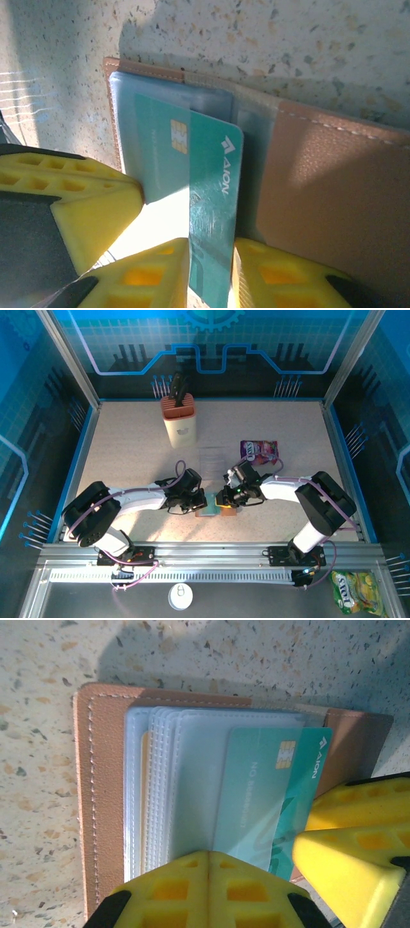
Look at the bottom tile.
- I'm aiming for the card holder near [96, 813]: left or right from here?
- From what I can see, left.
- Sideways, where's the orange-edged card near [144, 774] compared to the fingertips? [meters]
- Roughly 0.019 m to the left for the orange-edged card near [144, 774].
